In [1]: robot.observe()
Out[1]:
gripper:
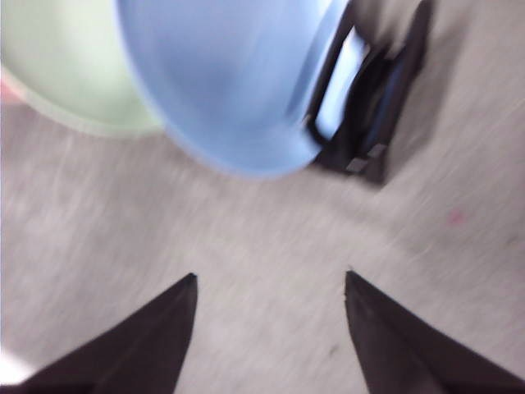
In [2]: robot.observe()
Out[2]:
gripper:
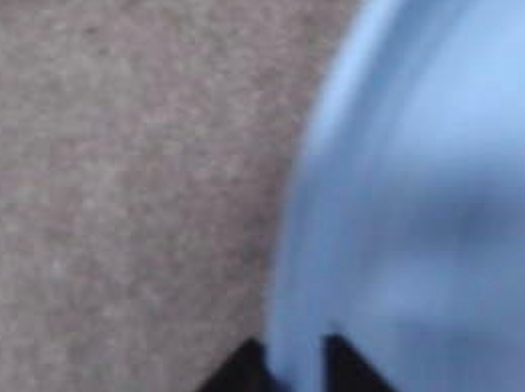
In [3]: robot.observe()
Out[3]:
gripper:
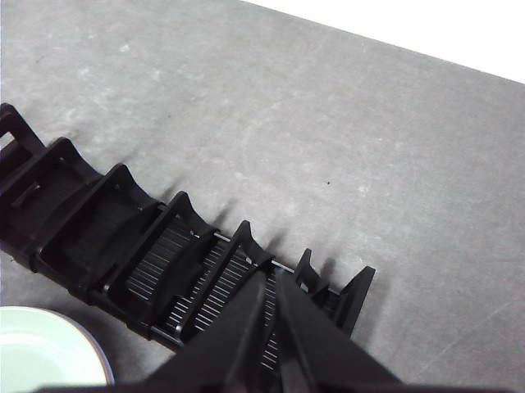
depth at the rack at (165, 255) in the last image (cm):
34.4
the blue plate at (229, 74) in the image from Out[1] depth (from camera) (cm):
26.0
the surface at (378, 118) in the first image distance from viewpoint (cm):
24.4
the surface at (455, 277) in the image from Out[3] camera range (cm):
36.5
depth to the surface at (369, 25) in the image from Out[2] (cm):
14.9
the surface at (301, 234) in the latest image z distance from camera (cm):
38.9
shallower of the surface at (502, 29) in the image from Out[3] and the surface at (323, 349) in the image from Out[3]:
surface at (323, 349) in the image from Out[3]
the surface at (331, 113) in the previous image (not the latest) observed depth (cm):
15.2
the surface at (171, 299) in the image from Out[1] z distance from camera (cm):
10.0
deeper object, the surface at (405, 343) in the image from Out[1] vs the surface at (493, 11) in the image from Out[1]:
surface at (493, 11) in the image from Out[1]
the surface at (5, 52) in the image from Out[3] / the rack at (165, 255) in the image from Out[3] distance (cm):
45.1
